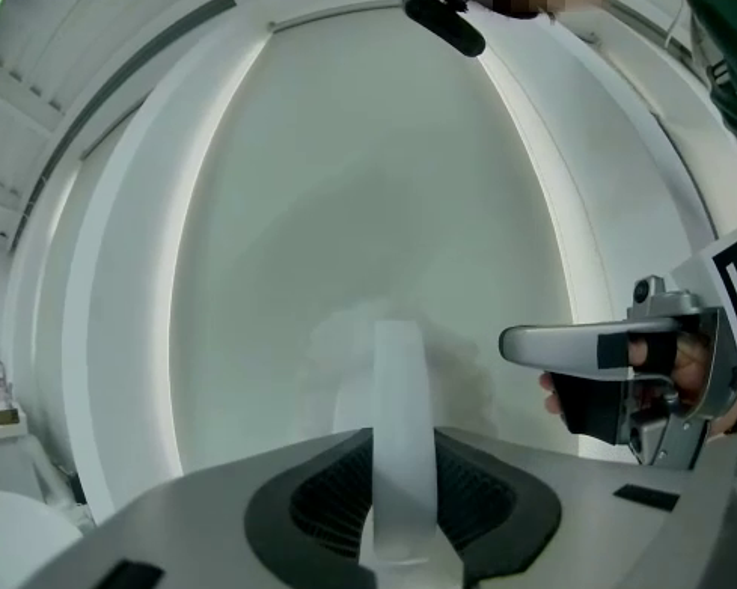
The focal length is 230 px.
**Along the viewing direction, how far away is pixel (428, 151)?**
0.390 m

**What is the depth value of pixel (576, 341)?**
0.085 m

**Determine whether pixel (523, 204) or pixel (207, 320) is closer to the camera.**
Pixel (523, 204)

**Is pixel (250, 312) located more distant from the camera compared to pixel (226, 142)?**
No

